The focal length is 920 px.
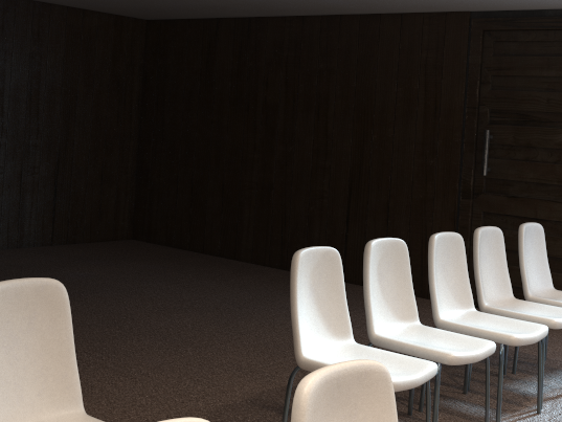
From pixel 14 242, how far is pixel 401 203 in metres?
3.77

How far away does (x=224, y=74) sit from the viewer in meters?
9.36

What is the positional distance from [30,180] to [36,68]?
3.67 ft

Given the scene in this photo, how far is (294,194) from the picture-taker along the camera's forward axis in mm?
8881

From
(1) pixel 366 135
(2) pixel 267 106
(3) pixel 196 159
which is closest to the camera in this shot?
(1) pixel 366 135

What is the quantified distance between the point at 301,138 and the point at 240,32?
1.33 metres

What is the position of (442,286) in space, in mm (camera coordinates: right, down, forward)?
(851, 391, 5051)

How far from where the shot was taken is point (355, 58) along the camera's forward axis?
8403 mm

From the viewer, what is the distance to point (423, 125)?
803 cm

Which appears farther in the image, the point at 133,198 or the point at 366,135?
the point at 133,198

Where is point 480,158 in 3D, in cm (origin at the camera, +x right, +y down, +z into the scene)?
(165, -44, 777)

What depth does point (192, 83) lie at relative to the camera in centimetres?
963

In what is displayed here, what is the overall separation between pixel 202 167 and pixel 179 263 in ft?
3.90

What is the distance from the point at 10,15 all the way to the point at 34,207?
1933 mm

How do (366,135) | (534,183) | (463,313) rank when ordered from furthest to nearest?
(366,135) → (534,183) → (463,313)

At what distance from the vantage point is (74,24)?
9191 millimetres

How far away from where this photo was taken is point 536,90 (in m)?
7.49

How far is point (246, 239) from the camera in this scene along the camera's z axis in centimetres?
926

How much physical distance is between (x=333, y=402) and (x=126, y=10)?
770 centimetres

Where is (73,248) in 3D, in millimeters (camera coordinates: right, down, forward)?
(-2102, 383, 9265)

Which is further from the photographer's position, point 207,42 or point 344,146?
point 207,42

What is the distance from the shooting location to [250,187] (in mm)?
9203
